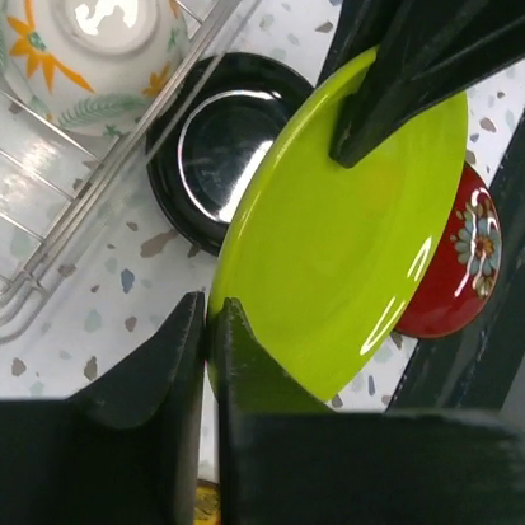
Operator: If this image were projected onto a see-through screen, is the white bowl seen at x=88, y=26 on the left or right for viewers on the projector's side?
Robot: left
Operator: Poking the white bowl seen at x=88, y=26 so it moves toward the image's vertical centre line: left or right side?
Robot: left
